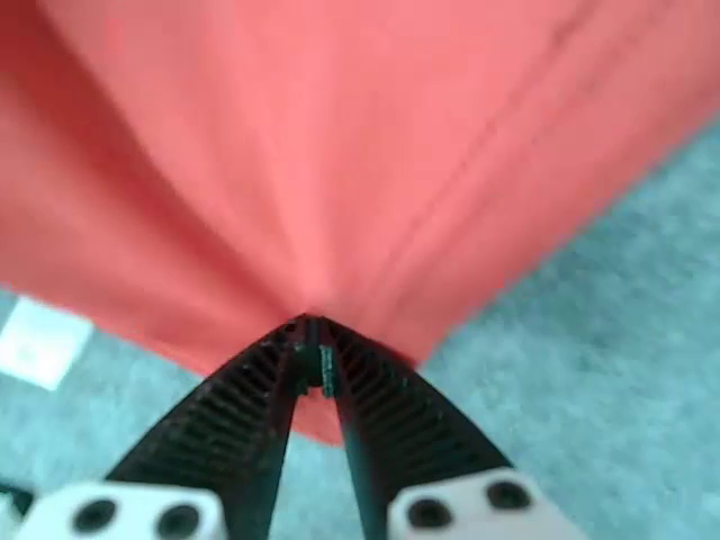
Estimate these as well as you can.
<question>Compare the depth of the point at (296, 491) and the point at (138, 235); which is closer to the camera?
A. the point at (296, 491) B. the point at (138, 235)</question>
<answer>B</answer>
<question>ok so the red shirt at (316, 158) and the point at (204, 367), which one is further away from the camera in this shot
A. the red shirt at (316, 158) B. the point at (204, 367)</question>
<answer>B</answer>
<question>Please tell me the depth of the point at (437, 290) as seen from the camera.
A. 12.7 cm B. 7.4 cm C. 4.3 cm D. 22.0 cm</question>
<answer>A</answer>
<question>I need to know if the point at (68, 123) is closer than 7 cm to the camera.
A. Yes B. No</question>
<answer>B</answer>
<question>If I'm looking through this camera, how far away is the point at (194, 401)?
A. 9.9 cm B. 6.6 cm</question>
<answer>A</answer>
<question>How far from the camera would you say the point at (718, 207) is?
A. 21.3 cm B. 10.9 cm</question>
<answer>B</answer>
